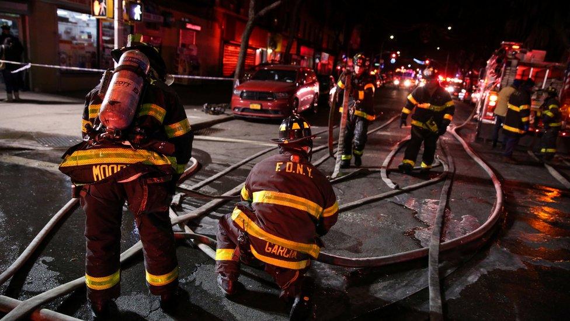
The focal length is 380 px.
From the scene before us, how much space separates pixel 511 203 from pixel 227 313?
4761mm

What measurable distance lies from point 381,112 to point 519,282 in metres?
13.7

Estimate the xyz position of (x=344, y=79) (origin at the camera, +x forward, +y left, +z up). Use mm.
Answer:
(6320, -992, 1346)

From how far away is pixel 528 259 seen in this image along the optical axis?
3.88 metres

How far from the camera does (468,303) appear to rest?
303 centimetres

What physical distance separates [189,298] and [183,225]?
3.53 feet

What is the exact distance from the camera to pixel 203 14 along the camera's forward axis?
20734 millimetres

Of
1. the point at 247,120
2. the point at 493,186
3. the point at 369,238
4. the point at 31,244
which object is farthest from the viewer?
the point at 247,120

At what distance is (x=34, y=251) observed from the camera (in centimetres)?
312

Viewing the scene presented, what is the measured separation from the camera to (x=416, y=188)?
585 centimetres

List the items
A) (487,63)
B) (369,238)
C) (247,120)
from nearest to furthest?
1. (369,238)
2. (247,120)
3. (487,63)

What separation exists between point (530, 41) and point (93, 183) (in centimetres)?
2645

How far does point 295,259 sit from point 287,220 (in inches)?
11.8

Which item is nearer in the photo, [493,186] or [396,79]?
[493,186]

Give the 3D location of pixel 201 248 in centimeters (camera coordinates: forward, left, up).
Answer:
(340, 75, -78)

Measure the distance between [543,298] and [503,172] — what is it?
476 centimetres

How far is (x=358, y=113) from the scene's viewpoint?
663 cm

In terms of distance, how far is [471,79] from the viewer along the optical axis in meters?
34.0

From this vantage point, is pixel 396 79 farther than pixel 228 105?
Yes

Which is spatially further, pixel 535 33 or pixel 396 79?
pixel 396 79

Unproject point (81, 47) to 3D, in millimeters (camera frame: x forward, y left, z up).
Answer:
(14148, 7554, 4205)

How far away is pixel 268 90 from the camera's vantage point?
1105 cm

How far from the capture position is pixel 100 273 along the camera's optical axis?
2453 millimetres
